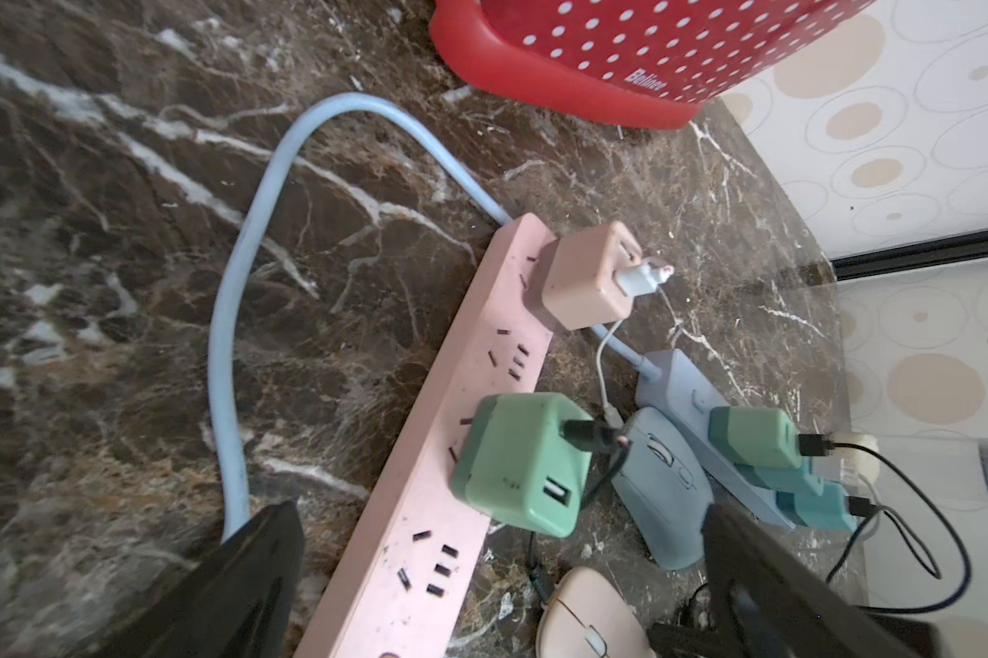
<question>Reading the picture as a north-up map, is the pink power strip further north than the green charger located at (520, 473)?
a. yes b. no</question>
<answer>b</answer>
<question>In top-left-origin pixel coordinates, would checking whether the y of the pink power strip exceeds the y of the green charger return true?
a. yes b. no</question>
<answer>a</answer>
